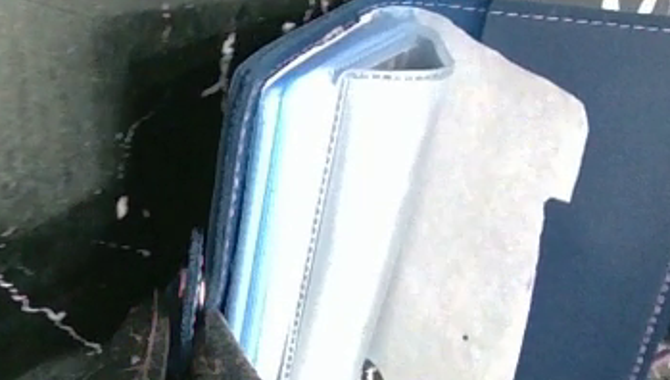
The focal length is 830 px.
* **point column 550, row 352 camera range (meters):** 0.211
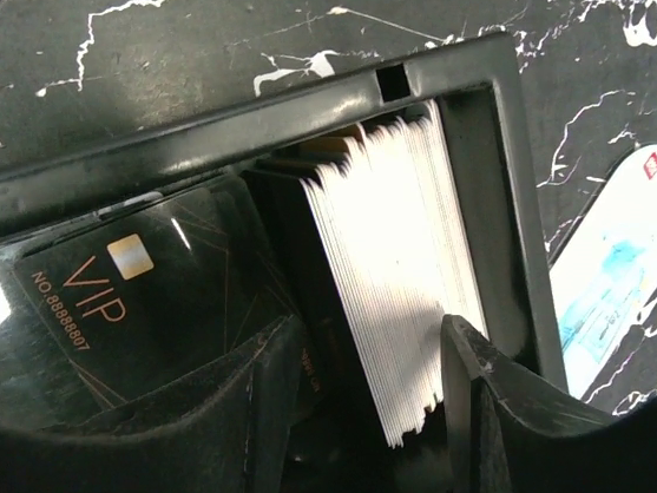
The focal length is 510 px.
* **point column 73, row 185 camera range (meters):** 0.090
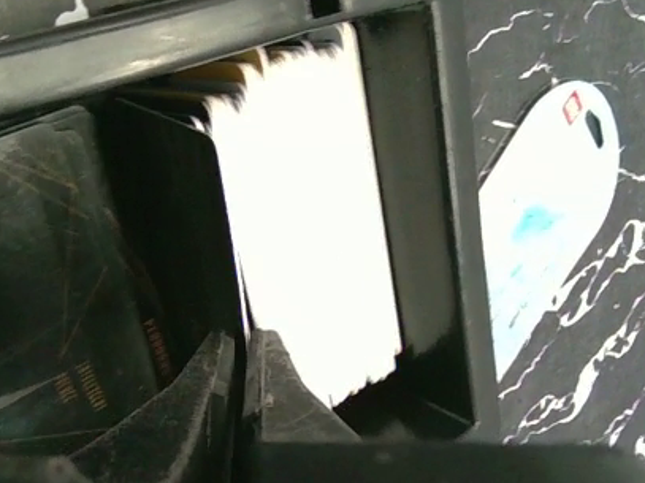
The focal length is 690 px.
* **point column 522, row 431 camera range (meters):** 0.331
